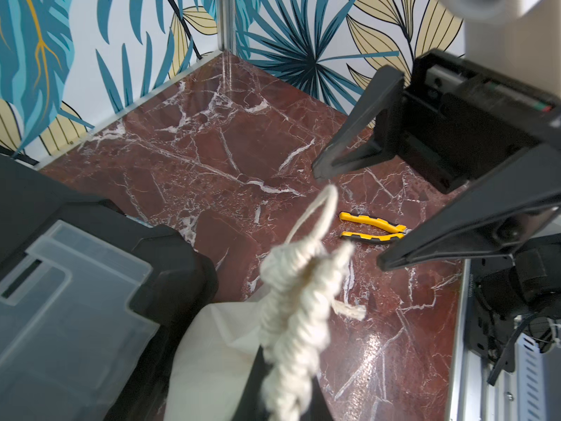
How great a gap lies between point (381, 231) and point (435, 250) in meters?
0.333

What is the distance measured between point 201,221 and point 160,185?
3.99 inches

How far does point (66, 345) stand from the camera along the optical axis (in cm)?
14.3

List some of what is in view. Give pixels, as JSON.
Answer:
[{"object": "knotted cord", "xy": [294, 292]}]

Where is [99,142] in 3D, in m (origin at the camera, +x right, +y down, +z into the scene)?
(-0.338, -0.119, 0.441)

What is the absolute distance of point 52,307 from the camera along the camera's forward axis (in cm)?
15.1

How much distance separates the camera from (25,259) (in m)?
0.162

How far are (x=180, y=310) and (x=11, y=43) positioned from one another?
44.0 cm

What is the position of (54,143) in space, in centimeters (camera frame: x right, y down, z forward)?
(-41.5, -11.5, 43.1)

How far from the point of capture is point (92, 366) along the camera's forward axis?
5.56 inches

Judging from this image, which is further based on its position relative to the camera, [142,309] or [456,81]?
[142,309]

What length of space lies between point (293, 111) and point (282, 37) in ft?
0.651

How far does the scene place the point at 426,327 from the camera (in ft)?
1.210

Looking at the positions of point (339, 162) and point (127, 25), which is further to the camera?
point (127, 25)

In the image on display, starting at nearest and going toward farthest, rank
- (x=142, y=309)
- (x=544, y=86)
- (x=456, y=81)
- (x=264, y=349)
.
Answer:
(x=264, y=349) < (x=544, y=86) < (x=456, y=81) < (x=142, y=309)

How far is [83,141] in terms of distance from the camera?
0.437m

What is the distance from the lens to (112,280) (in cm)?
16.5

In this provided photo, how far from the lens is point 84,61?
0.414m
